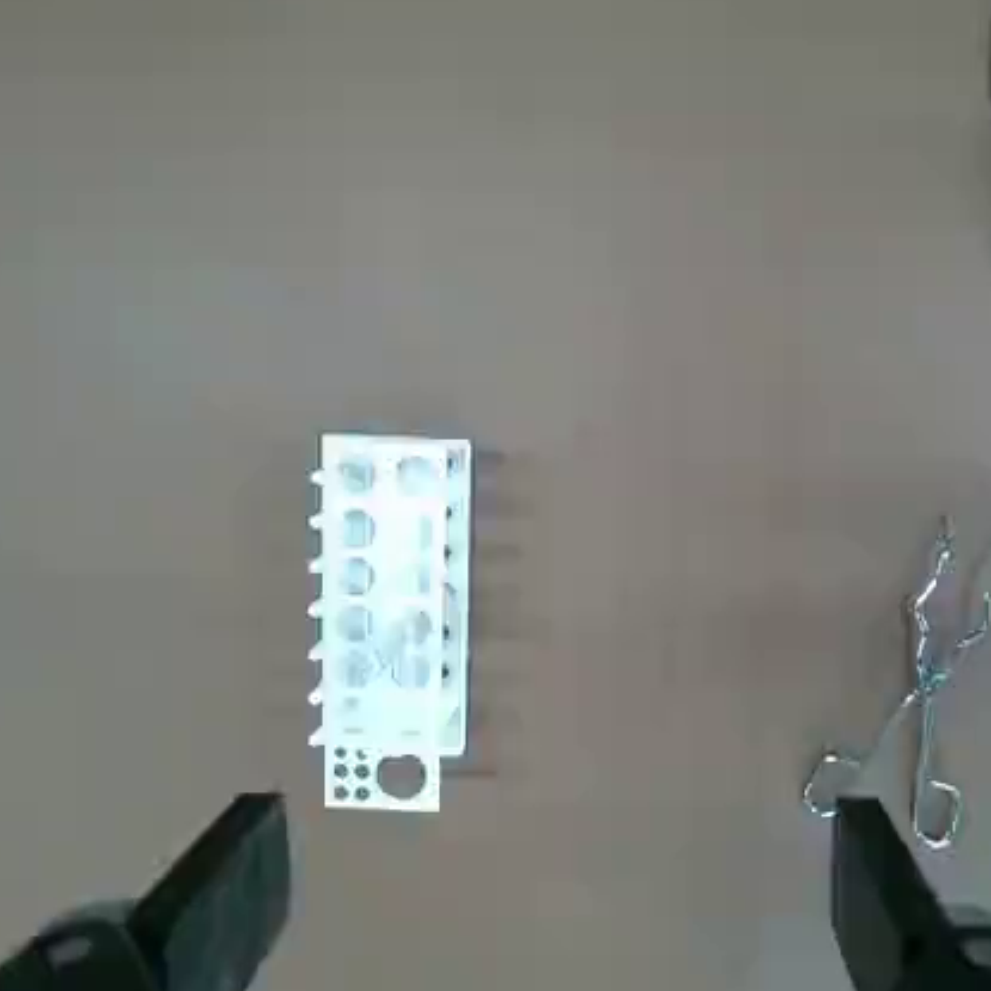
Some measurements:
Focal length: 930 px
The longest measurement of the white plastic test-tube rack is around 22.2 cm.
